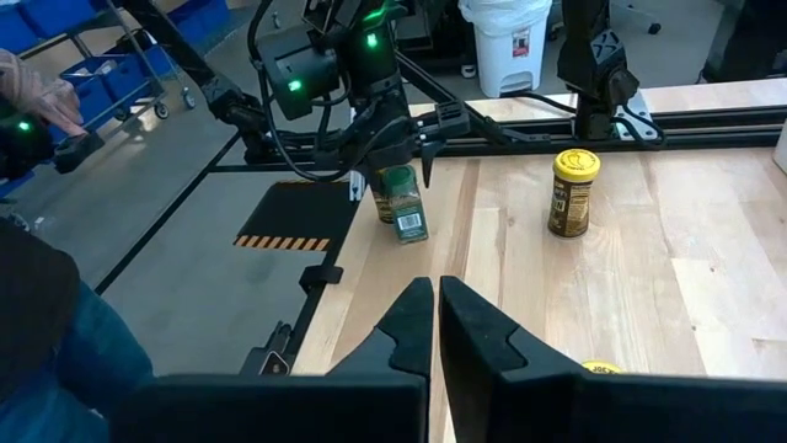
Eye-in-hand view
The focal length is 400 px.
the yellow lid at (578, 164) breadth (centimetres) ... 5.0
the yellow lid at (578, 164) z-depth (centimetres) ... 44.7
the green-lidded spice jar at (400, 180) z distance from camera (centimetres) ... 49.2
